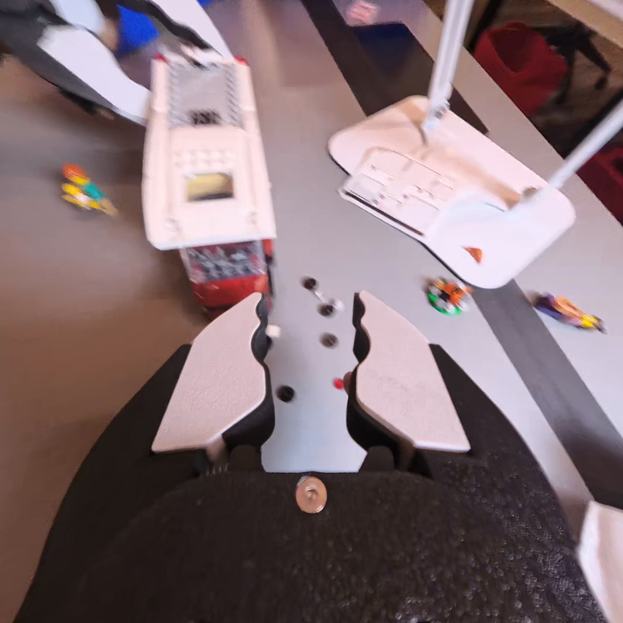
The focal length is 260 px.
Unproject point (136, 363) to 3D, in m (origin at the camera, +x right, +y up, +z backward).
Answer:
(-0.125, -0.038, -0.187)

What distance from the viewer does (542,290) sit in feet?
0.767

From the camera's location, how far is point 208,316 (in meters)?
0.204

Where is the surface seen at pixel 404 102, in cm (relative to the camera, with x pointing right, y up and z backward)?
(11.2, 25.1, -31.3)

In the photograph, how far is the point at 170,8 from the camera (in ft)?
0.570

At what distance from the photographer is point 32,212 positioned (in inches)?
8.94

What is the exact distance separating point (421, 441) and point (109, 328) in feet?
0.728

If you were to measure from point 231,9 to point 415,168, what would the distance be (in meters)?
0.379

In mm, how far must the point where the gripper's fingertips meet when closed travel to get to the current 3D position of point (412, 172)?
202

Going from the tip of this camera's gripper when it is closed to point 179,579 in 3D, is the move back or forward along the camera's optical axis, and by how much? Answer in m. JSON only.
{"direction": "back", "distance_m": 0.104}

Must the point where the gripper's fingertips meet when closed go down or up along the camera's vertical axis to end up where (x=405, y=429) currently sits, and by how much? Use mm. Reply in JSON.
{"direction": "down", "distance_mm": 38}

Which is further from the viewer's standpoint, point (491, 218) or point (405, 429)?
point (491, 218)

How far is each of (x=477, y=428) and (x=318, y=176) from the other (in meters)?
0.264

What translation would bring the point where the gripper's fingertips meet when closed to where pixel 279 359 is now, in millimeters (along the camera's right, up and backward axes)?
(-23, -44, -52)

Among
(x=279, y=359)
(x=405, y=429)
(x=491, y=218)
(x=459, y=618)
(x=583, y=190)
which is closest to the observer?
(x=459, y=618)

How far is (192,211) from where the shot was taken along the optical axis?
5.47 inches

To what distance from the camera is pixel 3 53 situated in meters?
0.190

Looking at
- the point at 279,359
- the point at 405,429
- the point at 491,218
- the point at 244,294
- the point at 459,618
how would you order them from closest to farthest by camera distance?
the point at 459,618
the point at 405,429
the point at 244,294
the point at 279,359
the point at 491,218

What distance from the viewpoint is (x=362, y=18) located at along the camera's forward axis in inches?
15.15

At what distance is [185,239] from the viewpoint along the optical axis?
13.8 centimetres

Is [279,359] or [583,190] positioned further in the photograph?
[583,190]

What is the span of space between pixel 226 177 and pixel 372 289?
0.450 feet

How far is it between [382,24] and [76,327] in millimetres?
552

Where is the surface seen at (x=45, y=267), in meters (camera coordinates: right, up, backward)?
(-0.213, 0.035, -0.209)

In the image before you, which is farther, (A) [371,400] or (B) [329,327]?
(B) [329,327]

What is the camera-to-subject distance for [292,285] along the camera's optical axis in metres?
0.219

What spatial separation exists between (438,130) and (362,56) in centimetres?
17.0
